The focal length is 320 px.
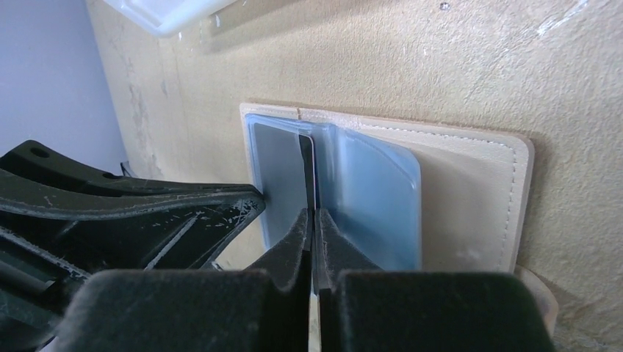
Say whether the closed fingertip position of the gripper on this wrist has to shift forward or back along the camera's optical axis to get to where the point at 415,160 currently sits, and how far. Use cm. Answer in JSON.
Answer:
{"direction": "back", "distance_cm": 3.6}

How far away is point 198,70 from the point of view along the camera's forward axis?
9.50 inches

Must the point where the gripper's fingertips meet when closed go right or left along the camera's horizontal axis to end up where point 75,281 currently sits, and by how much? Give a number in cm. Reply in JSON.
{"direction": "left", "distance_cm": 10.9}

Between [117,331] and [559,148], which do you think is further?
[559,148]

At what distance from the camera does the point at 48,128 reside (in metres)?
0.562

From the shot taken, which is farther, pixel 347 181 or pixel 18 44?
pixel 18 44

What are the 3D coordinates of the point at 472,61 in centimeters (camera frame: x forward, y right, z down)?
(9.1, 4.5, -3.5)

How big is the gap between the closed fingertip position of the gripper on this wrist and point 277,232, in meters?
0.064

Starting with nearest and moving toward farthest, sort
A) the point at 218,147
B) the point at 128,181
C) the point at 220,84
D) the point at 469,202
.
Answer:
the point at 469,202
the point at 128,181
the point at 220,84
the point at 218,147

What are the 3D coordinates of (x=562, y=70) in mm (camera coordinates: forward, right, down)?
(76, 59, -27)

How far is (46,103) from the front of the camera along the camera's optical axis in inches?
21.71

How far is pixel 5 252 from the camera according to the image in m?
0.129

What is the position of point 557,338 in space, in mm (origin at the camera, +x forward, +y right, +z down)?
(94, 72, 47)

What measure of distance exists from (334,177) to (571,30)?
9.4cm

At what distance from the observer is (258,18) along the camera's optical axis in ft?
0.542

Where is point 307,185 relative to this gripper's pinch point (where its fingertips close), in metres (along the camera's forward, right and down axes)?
(0.005, -0.003, -0.013)

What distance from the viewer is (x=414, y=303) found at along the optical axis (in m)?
0.032

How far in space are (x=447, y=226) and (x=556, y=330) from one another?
42mm

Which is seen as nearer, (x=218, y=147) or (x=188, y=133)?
(x=218, y=147)

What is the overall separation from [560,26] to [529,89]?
0.015 metres

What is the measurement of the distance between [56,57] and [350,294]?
718 mm

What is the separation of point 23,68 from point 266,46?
0.591 metres

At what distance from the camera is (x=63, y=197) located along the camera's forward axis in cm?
14.1

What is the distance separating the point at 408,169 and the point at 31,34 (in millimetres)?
682

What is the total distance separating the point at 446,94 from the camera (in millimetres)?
100

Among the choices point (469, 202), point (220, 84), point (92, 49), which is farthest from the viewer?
point (92, 49)

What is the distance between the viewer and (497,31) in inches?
3.32
